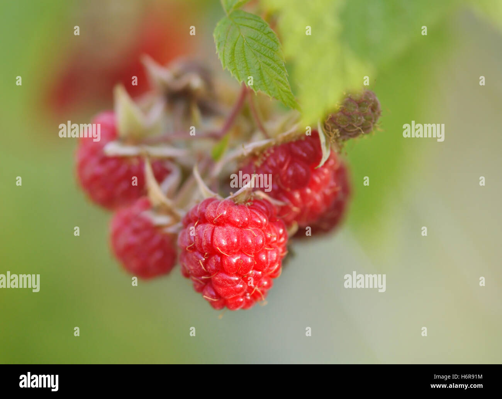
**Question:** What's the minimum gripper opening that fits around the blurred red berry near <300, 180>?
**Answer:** approximately 1.6 centimetres

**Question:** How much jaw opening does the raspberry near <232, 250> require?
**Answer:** approximately 1.9 centimetres

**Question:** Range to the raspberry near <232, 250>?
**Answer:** approximately 12.1 centimetres

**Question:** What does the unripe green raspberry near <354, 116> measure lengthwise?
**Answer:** approximately 1.0 centimetres

